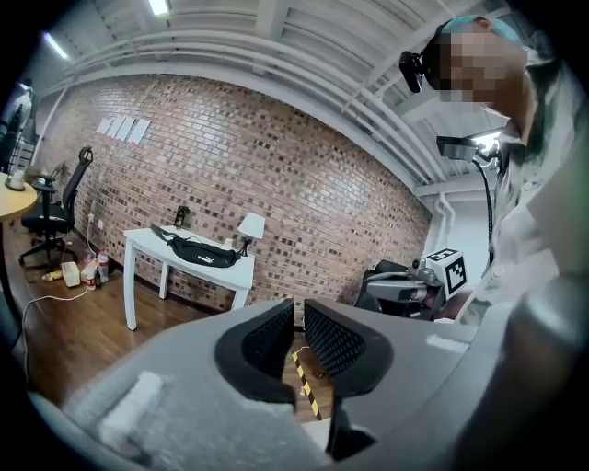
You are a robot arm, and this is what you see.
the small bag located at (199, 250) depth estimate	68.7 cm
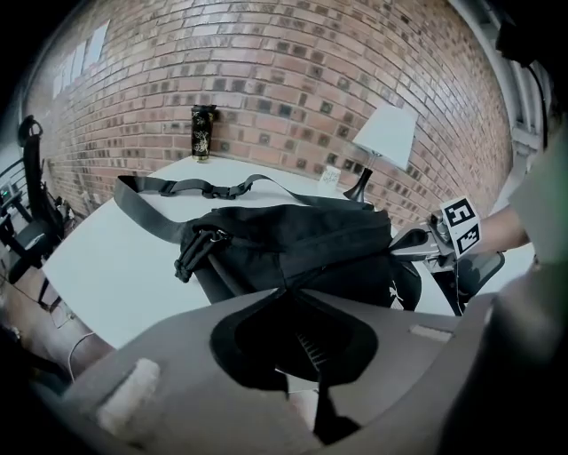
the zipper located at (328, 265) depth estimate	12.7 cm
